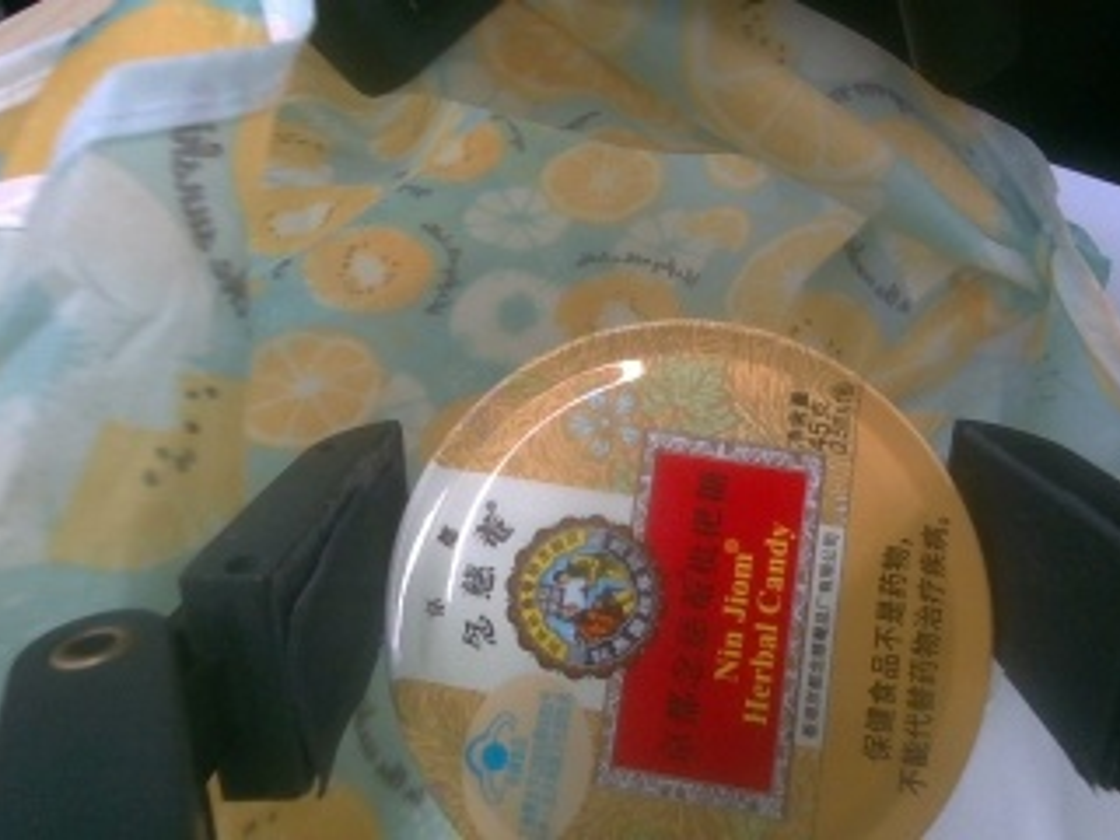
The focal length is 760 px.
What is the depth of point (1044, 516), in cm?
7.6
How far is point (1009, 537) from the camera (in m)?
0.081
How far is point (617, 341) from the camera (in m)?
0.079
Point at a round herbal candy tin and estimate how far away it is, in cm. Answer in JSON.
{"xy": [677, 589], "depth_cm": 7.4}
